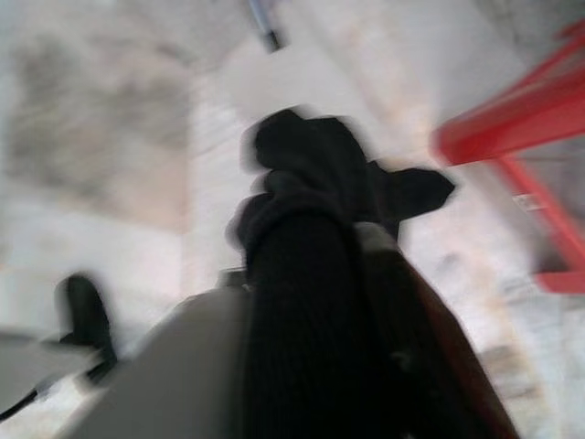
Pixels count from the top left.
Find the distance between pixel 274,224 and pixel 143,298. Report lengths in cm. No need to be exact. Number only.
60
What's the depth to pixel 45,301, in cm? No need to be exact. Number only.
63
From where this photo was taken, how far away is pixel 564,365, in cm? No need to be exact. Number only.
62
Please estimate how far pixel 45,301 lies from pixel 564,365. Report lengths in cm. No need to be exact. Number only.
90
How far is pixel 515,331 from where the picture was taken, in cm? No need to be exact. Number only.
62
